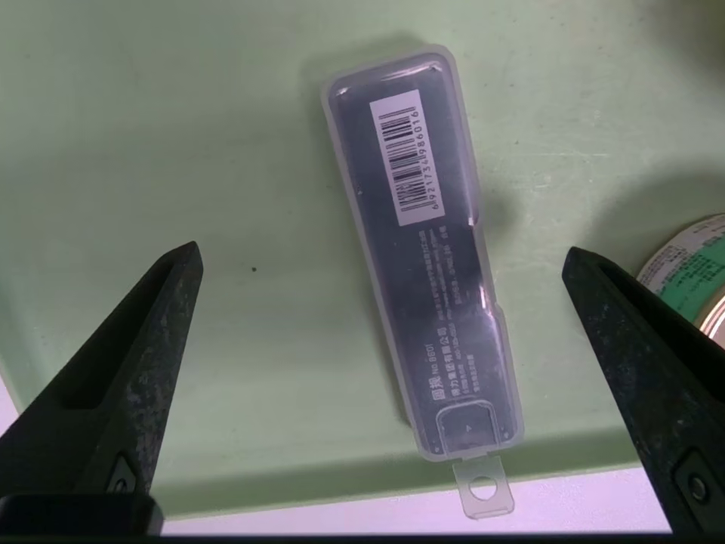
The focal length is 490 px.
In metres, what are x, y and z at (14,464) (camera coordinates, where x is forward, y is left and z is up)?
(0.063, 0.047, -0.026)

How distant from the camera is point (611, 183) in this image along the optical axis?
0.487ft

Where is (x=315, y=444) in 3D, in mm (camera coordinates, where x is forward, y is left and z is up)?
(178, 18, -64)

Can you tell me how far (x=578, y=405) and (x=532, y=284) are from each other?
5.0 centimetres

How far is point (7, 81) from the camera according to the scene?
13.7cm

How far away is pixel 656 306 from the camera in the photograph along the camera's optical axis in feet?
0.32

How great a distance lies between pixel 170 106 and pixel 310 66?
0.04 metres

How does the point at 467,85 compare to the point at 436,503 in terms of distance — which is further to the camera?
the point at 436,503

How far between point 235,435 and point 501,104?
0.469 ft

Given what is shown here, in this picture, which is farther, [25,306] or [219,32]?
[25,306]

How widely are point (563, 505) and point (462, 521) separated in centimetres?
3.9

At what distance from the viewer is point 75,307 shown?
6.30 inches

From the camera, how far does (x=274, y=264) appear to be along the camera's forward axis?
15.6 cm

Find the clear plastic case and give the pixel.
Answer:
(424, 258)

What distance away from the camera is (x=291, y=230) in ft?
0.50

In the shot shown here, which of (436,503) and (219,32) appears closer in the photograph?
(219,32)

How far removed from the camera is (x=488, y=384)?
0.15m

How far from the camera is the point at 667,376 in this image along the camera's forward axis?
0.08 meters
